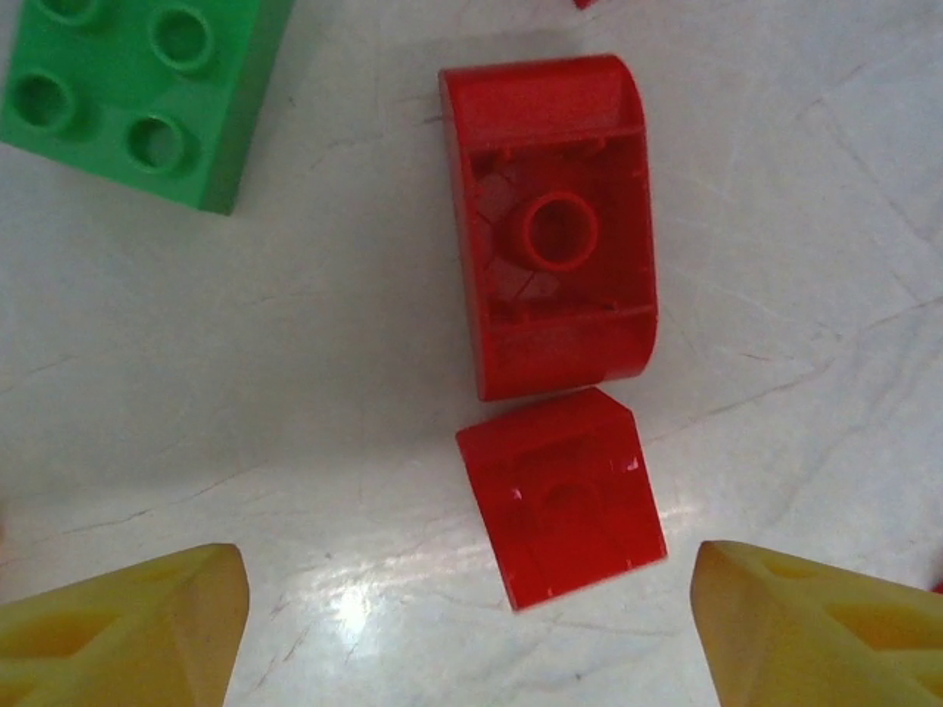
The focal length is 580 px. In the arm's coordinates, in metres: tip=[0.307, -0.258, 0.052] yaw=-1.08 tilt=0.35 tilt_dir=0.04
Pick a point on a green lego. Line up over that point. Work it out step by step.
Green lego: pixel (136, 92)
Spot straight below the gripper: (441, 494)
Gap right in the image: about -0.049 m
Gap up in the image: about 0.077 m
Image right, in the arm's axes = (cos(yaw), sin(yaw)) = (cos(-1.08), sin(-1.08)) = (0.471, -0.882)
Image up, in the arm's axes = (-sin(yaw), cos(yaw)) = (0.882, 0.471)
Move = gap right * image right + gap up * image up = -0.049 * (0.471, -0.882) + 0.077 * (0.882, 0.471) = (0.045, 0.079) m
New position = tip + move = (0.307, -0.258) + (0.045, 0.079) = (0.352, -0.179) m
Distance to move = sqrt(0.045^2 + 0.079^2) = 0.091 m
Lined up before moving (within 0.02 m)? 0.091 >= 0.02, so no
